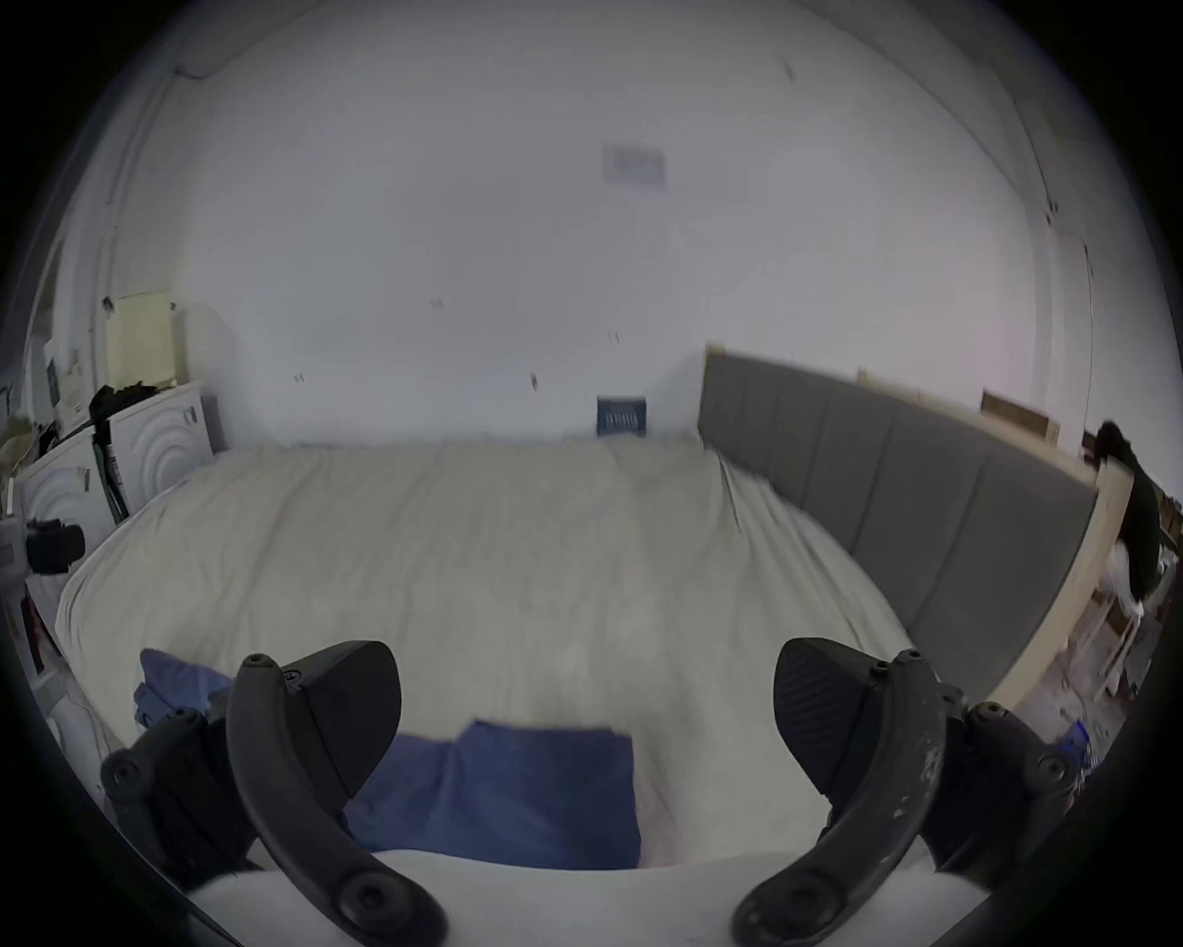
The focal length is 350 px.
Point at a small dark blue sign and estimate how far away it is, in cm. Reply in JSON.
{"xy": [618, 415], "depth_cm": 123.3}
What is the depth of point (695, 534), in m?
0.59
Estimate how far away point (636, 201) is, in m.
0.94
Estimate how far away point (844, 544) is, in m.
0.47
